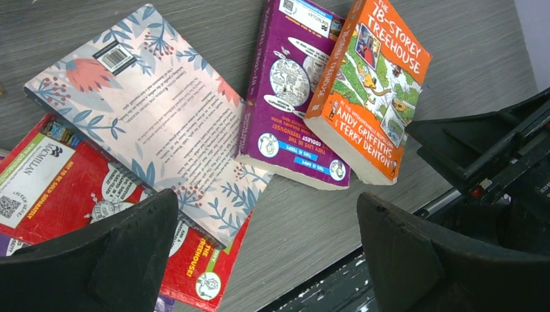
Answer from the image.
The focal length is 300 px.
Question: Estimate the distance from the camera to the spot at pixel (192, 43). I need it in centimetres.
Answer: Approximately 31 centimeters.

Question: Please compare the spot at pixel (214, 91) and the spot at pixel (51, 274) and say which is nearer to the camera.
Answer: The spot at pixel (51, 274).

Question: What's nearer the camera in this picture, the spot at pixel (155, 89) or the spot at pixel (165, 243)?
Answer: The spot at pixel (165, 243).

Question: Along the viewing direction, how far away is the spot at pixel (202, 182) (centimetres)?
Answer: Approximately 26 centimeters.

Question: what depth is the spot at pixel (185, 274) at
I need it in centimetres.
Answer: Approximately 25 centimeters.

